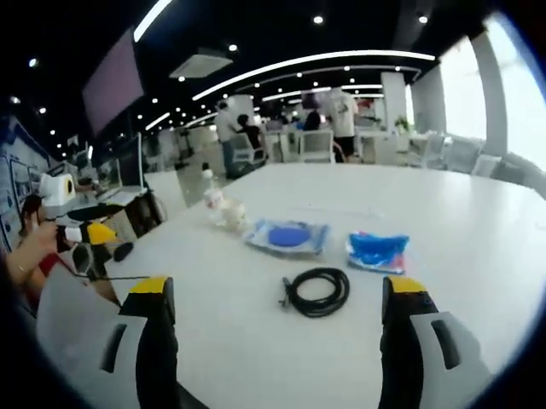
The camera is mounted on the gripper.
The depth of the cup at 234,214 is 0.48m.
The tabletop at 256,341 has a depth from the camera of 0.21m.
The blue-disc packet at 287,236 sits 0.43m from the camera.
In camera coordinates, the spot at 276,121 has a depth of 3.49m.
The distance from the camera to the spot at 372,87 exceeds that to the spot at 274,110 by 0.82m.
